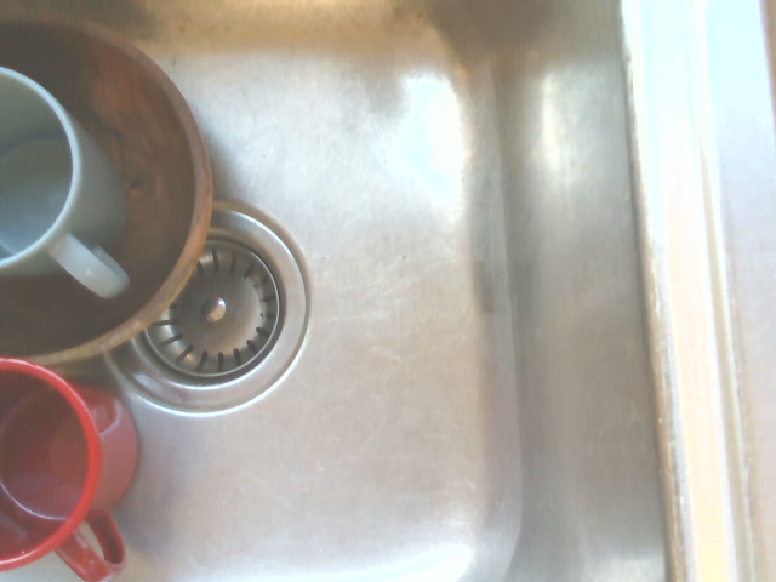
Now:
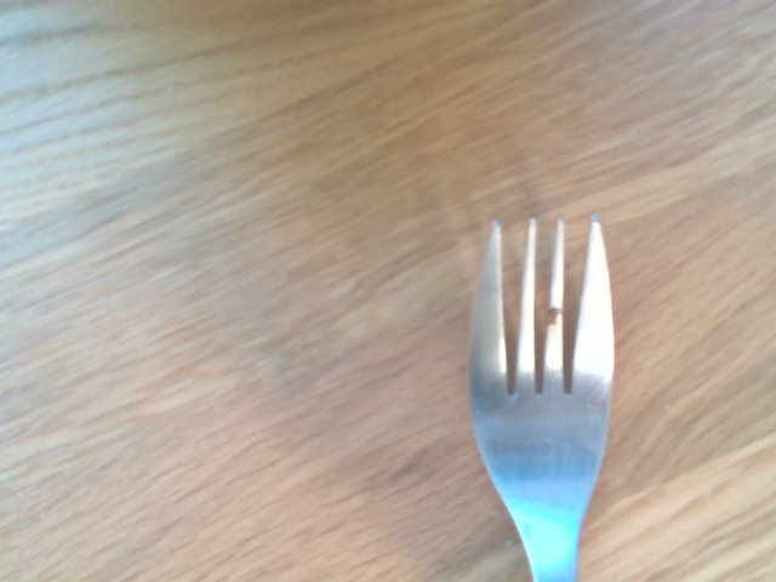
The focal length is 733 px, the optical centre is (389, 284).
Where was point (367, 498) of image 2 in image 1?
out of view
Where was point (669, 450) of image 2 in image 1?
out of view
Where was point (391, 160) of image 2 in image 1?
out of view
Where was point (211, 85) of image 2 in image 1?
out of view
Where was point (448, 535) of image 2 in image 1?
out of view
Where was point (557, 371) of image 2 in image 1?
out of view
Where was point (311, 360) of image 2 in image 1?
out of view
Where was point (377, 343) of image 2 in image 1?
out of view
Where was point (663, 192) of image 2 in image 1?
out of view
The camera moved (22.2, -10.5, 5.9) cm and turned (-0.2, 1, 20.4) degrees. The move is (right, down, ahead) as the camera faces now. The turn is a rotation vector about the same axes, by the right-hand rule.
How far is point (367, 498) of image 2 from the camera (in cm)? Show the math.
Same point in image 1: out of view, so can't triangulate
Depth ≈ 18.3 cm
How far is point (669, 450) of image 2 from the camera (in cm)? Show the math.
Same point in image 1: out of view, so can't triangulate
Depth ≈ 18.3 cm
